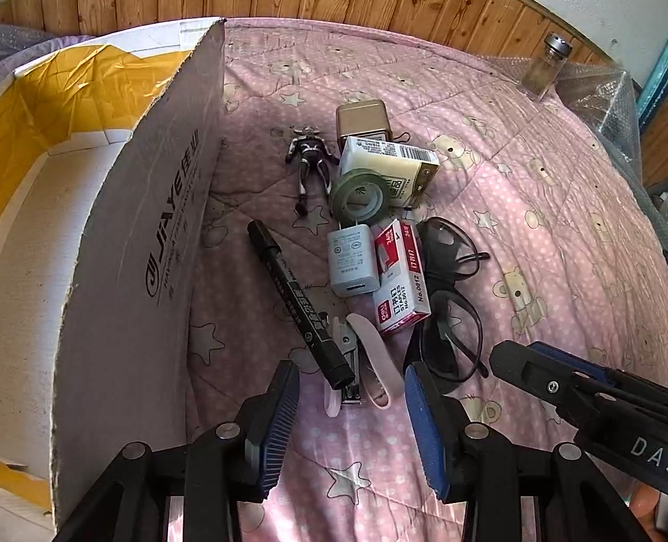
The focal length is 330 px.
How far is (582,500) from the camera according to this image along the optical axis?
4.3 cm

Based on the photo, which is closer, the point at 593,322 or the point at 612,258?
the point at 593,322

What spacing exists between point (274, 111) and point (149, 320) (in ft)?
0.92

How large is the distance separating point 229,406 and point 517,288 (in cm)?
25.0

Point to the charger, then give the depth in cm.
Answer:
(352, 261), 21.2 cm

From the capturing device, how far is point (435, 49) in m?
0.54

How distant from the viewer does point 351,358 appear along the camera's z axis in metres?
0.18

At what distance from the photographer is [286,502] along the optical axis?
0.14 metres

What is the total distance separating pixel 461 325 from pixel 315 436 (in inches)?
5.22

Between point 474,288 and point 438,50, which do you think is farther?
point 438,50

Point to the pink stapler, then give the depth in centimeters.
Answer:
(362,366), 19.5 centimeters

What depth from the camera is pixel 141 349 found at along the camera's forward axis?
10.7 cm

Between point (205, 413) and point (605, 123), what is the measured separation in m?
1.13

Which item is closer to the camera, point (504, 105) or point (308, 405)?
point (308, 405)

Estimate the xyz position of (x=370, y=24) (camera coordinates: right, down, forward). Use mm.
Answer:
(64, -495, 508)

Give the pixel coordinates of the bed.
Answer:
(536, 203)

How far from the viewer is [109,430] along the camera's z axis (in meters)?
0.07

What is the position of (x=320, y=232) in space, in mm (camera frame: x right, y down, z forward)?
(-11, -30, 246)

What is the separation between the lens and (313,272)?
0.744ft

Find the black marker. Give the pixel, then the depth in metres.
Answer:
[299,305], 0.184 metres

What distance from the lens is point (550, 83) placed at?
0.54 metres
